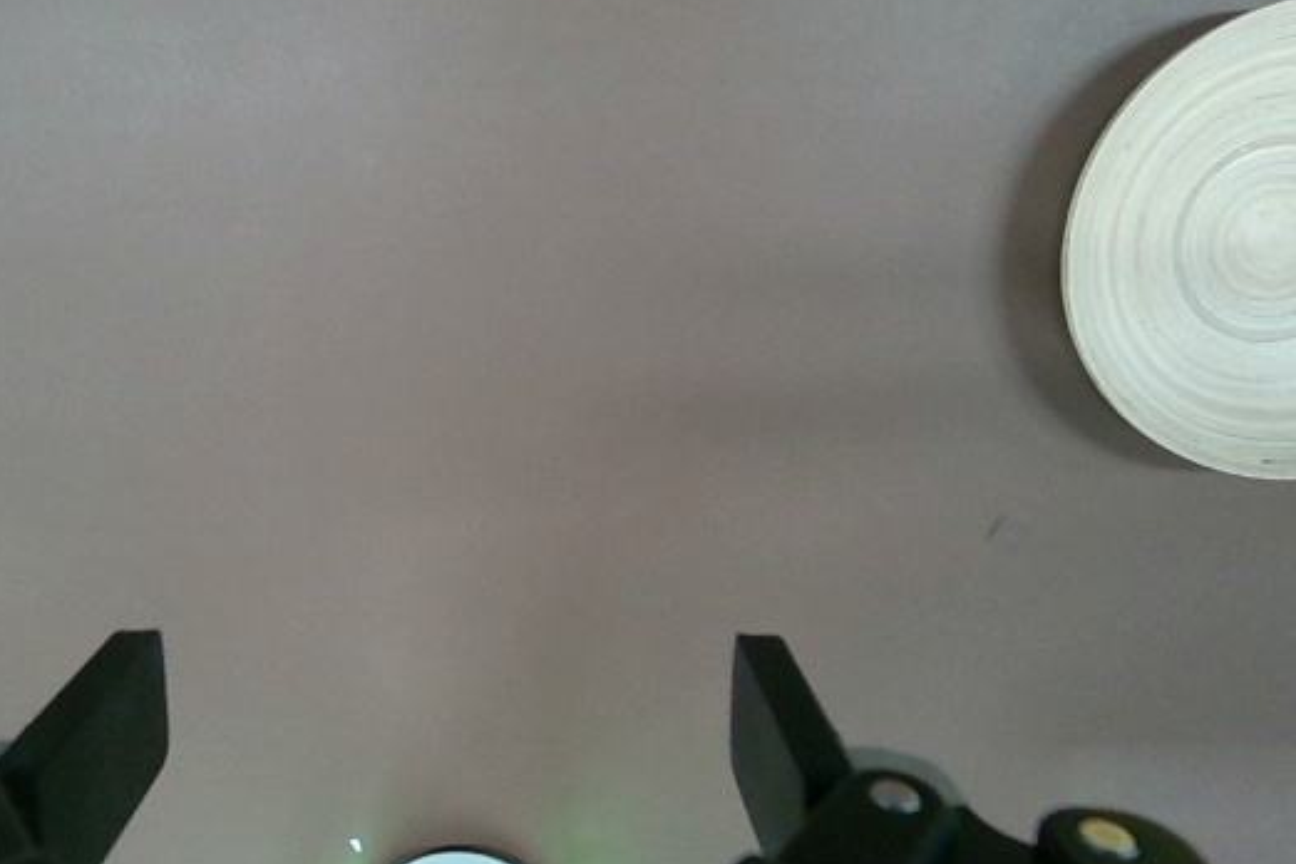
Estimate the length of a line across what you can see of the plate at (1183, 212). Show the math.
Actual size ≈ 25.1 cm
Edge pixels: (1179, 55), (1179, 453)
Size in pixels = 453 − 55 = 398 px
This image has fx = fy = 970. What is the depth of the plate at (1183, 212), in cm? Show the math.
Distance = focal length × actual size / size in pixels = 970 × 25.1 / 398 = 61.2 cm
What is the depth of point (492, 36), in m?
0.608
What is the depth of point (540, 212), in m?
0.628
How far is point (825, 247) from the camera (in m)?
0.631
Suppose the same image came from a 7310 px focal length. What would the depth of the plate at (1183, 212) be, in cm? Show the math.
Distance = focal length × actual size / size in pixels = 7310 × 25.1 / 398 = 461.0 cm
